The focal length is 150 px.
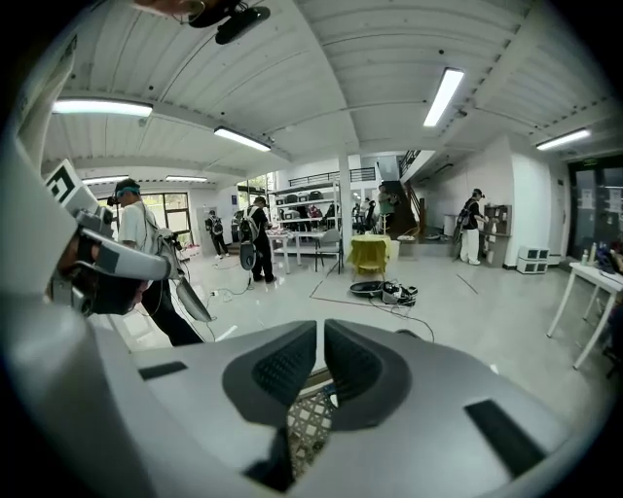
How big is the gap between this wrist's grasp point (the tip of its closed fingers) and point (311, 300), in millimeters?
1869

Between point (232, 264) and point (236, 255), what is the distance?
102.7cm

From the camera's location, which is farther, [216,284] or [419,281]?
[216,284]

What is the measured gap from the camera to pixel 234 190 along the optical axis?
5.186 metres

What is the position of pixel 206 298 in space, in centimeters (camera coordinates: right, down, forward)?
(-171.9, 81.4, 191.0)

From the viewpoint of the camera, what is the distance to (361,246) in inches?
84.89

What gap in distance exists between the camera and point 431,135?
229.9 centimetres

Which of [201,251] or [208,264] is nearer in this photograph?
[208,264]

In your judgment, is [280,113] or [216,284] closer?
[280,113]

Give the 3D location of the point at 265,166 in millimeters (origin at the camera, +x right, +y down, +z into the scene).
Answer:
(-1554, -2392, 3974)

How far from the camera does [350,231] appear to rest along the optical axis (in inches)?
143.12

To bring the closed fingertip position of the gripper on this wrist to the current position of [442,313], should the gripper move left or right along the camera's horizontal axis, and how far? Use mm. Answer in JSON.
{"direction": "right", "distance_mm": 1371}

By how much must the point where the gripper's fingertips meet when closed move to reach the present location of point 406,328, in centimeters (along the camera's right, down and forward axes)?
(86.1, 73.3, 106.1)

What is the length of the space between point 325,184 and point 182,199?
5030mm

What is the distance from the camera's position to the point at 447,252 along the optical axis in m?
2.778

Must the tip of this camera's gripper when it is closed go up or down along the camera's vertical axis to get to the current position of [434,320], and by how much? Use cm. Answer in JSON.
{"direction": "down", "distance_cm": 70.8}

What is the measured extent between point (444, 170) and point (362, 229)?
3461 mm

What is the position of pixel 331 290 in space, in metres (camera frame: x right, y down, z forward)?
(0.211, 0.641, 2.065)

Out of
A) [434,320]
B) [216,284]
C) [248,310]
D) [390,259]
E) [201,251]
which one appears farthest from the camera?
[201,251]

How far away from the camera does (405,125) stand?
2159mm

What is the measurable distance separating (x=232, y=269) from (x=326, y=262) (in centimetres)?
222.3

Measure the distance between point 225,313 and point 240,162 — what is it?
153.53 inches

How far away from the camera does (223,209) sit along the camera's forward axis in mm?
5010

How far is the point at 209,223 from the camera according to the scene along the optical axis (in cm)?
427.6

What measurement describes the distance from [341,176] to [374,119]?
1539mm

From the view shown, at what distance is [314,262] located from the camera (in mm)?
3369

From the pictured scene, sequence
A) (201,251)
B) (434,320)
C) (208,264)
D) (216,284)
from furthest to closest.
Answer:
1. (201,251)
2. (208,264)
3. (216,284)
4. (434,320)
